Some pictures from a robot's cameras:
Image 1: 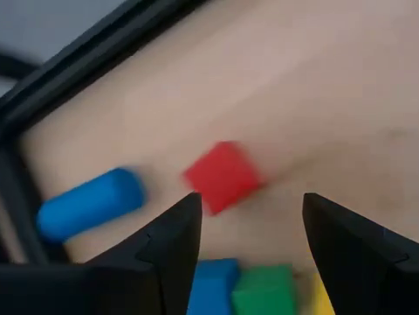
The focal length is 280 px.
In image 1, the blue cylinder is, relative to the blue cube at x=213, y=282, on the left.
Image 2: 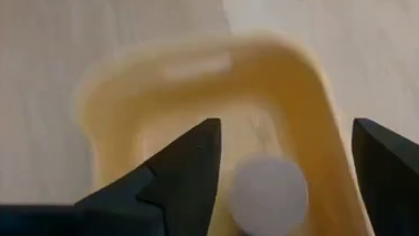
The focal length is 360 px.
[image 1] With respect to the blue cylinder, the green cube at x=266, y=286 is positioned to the right in the frame.
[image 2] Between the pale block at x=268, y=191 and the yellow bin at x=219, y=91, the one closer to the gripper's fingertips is the pale block.
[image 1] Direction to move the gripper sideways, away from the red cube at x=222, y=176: right.
